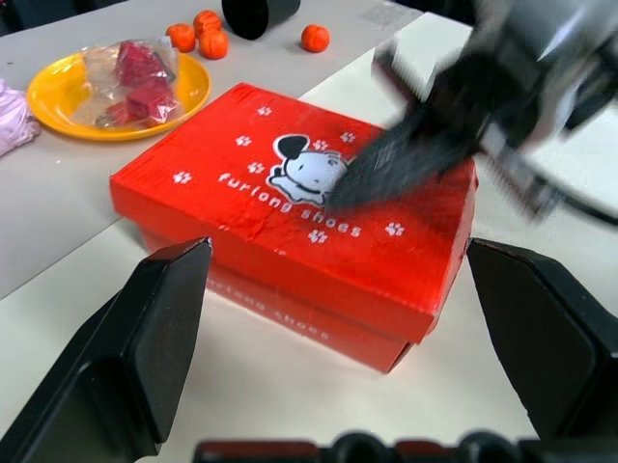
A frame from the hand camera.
The actual distance between the point at (442, 246) and the point at (394, 37) is close to 508 millimeters.
The depth gap between the point at (494, 321) and the farther point at (442, 246) is 114 millimeters.
distance from the point at (494, 321) to the point at (333, 82) is roughly 439 millimeters
The estimated distance from the point at (274, 253) to the point at (110, 313) is 131 millimeters.
The distance from the camera to the point at (394, 37) is 596 millimeters.
The scene depth at the point at (274, 253) is 195 millimeters.
The depth of the point at (333, 82) is 475 millimeters.
